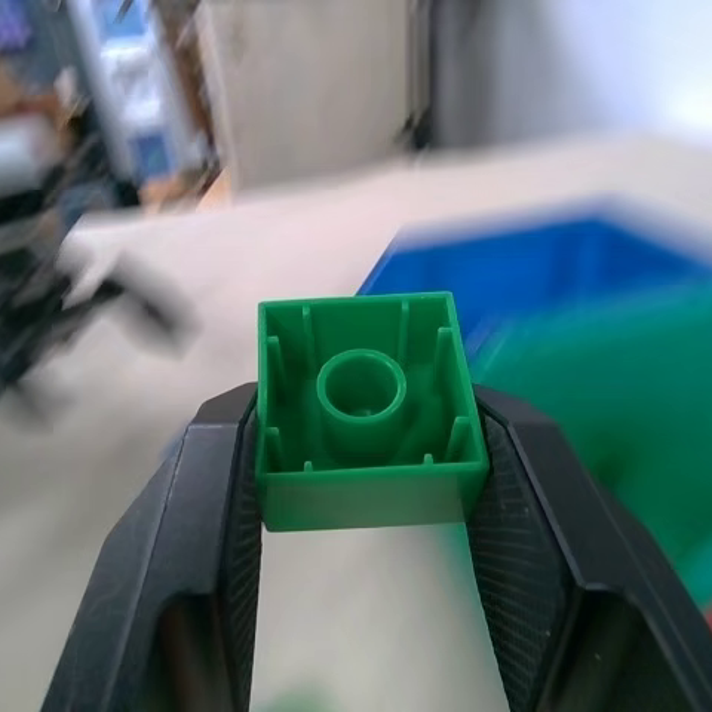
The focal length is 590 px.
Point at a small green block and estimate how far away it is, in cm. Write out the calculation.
Pixel: (365, 432)
Edges: (364, 297), (375, 527)
Apparent span = √((375 − 364)² + (527 − 297)²) = 230 px
Real span ≈ 3.6 cm
Distance from the camera = focal length × real span ÷ apparent span = 590 × 3.6 ÷ 230 = 9.2 cm
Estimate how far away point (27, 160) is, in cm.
28.2
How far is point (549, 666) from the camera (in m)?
0.061
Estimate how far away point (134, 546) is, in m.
0.061
